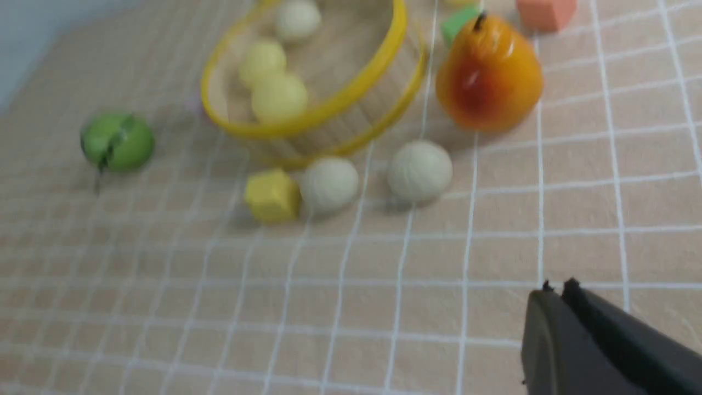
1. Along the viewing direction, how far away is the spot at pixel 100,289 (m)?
0.512
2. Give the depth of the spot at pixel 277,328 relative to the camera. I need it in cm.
38.9
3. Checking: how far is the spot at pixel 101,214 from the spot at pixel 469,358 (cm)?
46.0
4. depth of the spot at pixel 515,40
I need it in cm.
34.5
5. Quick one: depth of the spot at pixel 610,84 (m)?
0.354
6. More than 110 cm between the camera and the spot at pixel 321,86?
No
